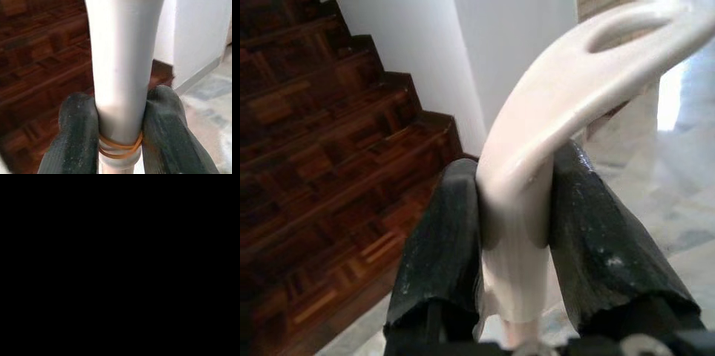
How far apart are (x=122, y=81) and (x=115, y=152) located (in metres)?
0.04

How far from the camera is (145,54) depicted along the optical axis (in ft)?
0.23

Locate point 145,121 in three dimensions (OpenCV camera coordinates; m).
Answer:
(0.011, 0.013, 0.084)

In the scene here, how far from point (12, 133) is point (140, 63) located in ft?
3.17

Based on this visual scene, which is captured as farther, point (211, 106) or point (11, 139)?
point (211, 106)

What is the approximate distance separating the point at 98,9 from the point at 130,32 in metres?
0.01

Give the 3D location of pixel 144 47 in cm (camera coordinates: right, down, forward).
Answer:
(0.9, -1.2, 6.8)

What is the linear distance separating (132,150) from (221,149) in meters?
1.00

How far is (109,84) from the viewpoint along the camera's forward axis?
7.4 cm

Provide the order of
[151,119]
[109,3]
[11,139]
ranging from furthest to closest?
[11,139] → [151,119] → [109,3]

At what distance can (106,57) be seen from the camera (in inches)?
2.73

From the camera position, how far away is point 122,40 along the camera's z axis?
65mm

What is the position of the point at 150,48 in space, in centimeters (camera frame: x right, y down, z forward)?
(1.1, -1.2, 7.1)

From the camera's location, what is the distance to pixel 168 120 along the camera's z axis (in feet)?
0.25

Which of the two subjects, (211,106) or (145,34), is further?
(211,106)

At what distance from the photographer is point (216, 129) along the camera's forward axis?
3.458 feet

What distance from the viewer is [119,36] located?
0.06m

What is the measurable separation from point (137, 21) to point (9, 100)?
0.91 m

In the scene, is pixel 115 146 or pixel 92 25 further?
pixel 115 146

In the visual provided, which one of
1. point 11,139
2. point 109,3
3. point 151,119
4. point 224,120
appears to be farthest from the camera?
point 224,120

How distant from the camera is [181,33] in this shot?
107.2 centimetres

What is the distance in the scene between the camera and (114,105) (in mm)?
79

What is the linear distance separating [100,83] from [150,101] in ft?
0.08
